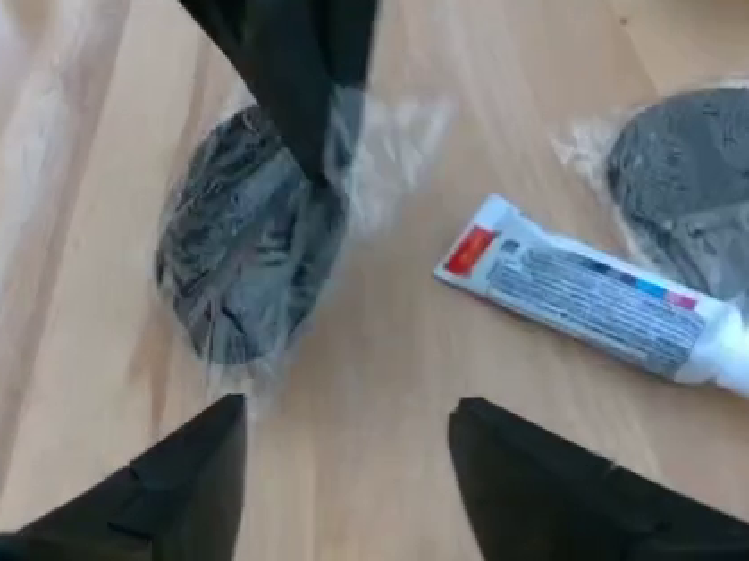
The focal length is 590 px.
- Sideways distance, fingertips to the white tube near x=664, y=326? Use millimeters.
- 89mm right.
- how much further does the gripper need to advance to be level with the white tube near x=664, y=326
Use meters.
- About 0.049m.
